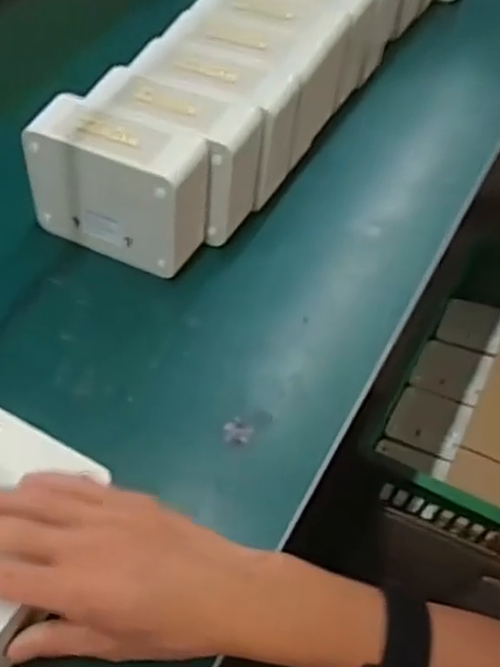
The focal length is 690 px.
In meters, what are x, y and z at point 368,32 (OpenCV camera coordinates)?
(0.096, -0.271, 0.716)

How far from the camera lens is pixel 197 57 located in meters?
0.603

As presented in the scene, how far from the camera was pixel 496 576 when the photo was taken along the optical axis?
2.330 feet

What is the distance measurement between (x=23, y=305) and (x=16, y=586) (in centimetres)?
26.8

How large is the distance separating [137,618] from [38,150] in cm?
37.0

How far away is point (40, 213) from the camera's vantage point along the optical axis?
586 mm

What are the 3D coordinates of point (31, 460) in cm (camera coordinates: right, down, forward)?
(-13.4, 7.8, 39.6)

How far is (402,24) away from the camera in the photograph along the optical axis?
0.816 m

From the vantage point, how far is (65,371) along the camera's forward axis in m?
0.510

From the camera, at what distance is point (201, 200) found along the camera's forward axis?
563 millimetres

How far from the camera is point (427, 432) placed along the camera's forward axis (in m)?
1.020

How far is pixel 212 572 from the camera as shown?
13.55 inches

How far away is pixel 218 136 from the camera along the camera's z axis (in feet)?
1.767

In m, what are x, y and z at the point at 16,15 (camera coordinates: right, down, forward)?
(-0.292, -0.382, 0.850)
